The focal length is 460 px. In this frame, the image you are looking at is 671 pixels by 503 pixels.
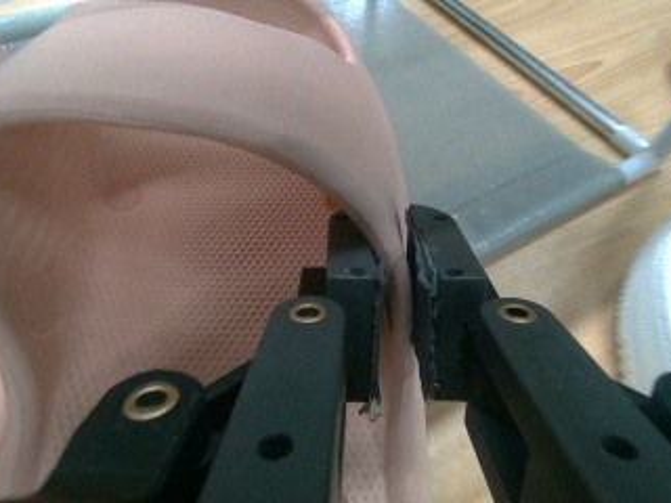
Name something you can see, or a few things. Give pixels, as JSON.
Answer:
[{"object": "pink slipper", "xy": [154, 137]}]

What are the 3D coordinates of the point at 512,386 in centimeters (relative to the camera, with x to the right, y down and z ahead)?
(2.4, 1.8, 5.9)

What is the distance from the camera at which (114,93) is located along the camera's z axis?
0.070 metres

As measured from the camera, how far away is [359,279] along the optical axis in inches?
3.13

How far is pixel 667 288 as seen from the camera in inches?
5.85

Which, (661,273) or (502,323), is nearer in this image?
(502,323)

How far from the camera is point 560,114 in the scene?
0.830ft

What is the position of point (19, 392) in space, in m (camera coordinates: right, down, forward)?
(-0.070, 0.031, 0.104)

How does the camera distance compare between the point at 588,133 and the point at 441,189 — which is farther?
the point at 588,133

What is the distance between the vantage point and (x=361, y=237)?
94 millimetres

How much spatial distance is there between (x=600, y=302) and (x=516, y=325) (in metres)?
0.141

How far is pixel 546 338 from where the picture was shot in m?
0.065

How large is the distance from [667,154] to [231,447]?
255mm

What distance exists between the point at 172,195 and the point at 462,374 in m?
0.099

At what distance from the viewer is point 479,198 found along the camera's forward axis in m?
0.211

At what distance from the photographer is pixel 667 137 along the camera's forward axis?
211 mm

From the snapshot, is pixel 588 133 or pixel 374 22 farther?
pixel 374 22

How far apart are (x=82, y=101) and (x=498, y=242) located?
0.166 metres
